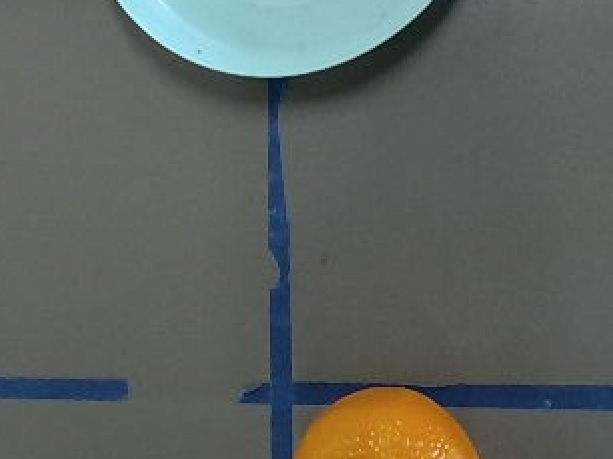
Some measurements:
Prompt: How far away from the viewer does the surface at (390, 226) sit? (Unit: millimetres) Say it as you would aloud.
Response: four hundred seven millimetres

Prompt: So how far away from us is the surface at (126, 264) in this picture? (Unit: millimetres) Say it as you would aloud.
Response: four hundred thirty-seven millimetres

Prompt: How far away from the viewer does the surface at (286, 84) sit? (Unit: millimetres) Say it as you would aloud.
Response: four hundred twenty millimetres

Prompt: What's the depth to the surface at (132, 186)? (Unit: millimetres) Say it as you would aloud.
Response: four hundred thirty-seven millimetres

Prompt: How far away from the viewer does the surface at (570, 436) sit? (Unit: millimetres) Say it as you would aloud.
Response: three hundred eighty-seven millimetres

Prompt: From where this photo was taken, how far away is the surface at (346, 382)? (Unit: millimetres) Say it as you would aloud.
Response: four hundred ten millimetres

Prompt: How far is the surface at (126, 264) from the surface at (570, 436)? (Unit: millimetres) Say it as you would aloud.
Response: two hundred eleven millimetres

